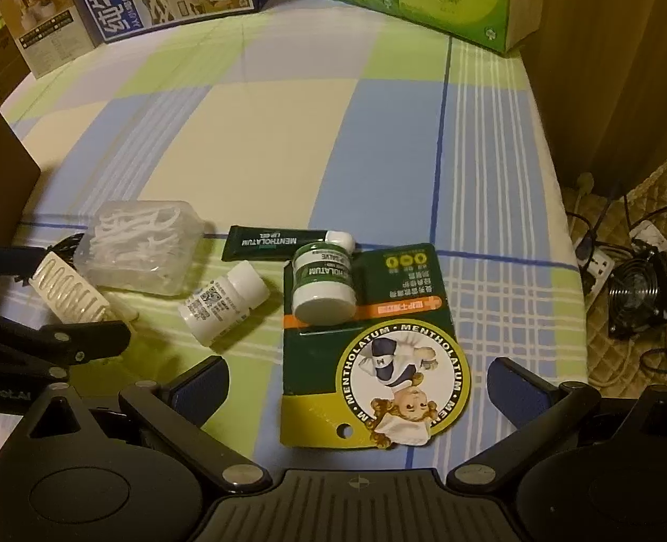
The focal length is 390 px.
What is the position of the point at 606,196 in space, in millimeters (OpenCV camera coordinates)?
(524, -143, 621)

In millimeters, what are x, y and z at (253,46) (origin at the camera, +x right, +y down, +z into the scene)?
(-93, -249, 385)

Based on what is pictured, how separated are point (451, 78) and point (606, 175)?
1.898 feet

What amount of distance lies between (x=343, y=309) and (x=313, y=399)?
48mm

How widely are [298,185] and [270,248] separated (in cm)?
5.7

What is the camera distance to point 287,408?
0.188 m

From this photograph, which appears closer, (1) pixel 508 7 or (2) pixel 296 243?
(2) pixel 296 243

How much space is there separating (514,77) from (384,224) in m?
0.207

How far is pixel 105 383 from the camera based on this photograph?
0.212 metres

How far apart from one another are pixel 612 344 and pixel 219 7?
2.443 feet

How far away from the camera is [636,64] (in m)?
0.455

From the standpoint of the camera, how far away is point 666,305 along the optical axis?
38.9 cm

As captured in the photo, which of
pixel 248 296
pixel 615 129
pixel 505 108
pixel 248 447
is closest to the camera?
pixel 248 447

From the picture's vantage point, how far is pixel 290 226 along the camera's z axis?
9.87 inches

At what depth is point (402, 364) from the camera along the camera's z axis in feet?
0.634

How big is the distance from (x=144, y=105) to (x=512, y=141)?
1.172ft

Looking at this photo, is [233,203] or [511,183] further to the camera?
[233,203]

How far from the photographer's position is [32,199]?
318 millimetres

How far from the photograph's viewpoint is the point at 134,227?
0.790 feet

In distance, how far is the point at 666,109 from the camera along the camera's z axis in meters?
0.500

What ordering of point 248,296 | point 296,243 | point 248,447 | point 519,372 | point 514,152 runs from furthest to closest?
point 514,152 > point 296,243 > point 248,296 > point 248,447 > point 519,372

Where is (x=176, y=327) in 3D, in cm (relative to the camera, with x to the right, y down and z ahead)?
(-9.5, 3.4, 22.6)
